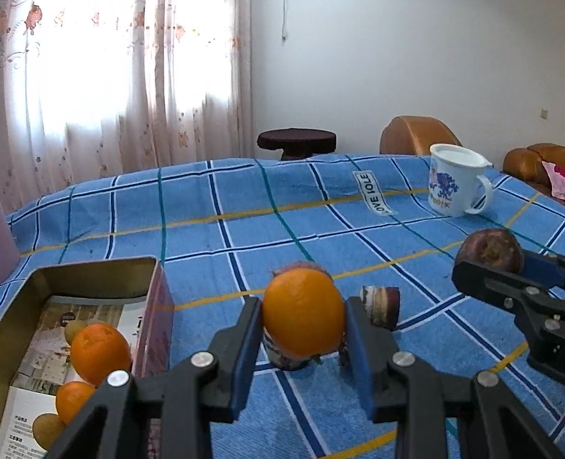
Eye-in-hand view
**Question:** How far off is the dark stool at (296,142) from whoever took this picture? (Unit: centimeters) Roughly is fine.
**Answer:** ~197 centimeters.

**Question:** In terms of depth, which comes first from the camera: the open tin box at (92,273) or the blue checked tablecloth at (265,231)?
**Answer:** The open tin box.

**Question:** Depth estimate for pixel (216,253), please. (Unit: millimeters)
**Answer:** ~308 millimeters.

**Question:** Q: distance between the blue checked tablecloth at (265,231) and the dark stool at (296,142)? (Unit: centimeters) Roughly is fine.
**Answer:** ~174 centimeters.

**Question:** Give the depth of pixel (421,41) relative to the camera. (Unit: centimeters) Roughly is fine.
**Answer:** ~184 centimeters.

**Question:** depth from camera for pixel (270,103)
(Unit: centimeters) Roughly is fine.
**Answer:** ~239 centimeters.

